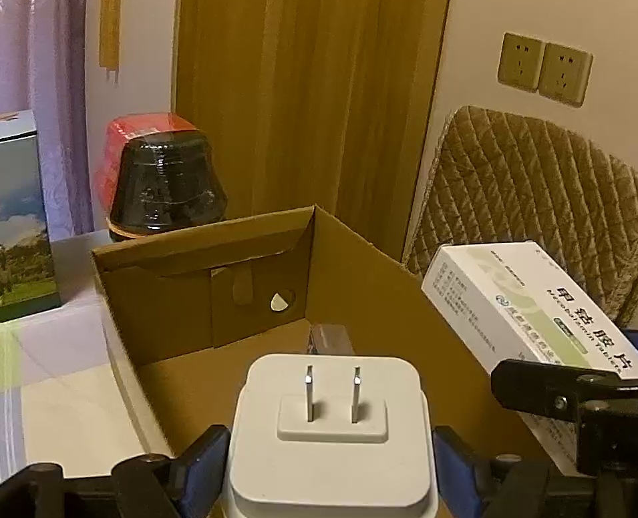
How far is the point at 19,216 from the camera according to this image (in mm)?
429

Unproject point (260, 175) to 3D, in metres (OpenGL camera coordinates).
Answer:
(-0.092, 0.132, -0.778)

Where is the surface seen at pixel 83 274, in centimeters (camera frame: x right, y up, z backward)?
(-28.7, -1.3, -56.1)

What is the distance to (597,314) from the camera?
209 millimetres

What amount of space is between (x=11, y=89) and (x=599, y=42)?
52.04 inches

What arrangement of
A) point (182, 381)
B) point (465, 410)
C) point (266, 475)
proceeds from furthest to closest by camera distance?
point (182, 381), point (465, 410), point (266, 475)

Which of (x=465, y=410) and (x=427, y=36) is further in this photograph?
(x=427, y=36)

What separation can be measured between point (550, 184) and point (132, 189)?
0.57 metres

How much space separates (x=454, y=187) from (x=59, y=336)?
0.65 meters

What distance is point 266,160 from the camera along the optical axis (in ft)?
2.54

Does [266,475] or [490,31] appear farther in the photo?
[490,31]

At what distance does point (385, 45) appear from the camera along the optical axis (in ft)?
2.62

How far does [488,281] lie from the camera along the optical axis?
0.21 m

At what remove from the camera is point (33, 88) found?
112.3cm

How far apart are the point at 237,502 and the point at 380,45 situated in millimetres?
812

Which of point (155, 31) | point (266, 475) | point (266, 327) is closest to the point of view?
point (266, 475)

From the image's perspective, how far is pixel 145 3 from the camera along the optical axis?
2.269ft

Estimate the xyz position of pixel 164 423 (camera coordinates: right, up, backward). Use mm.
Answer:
(-127, -131, -377)

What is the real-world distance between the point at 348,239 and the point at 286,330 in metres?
0.13

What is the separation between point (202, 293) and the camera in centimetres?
43.2

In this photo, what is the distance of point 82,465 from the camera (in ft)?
1.08

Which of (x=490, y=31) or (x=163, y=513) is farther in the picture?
(x=490, y=31)

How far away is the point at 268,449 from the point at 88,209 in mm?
1442
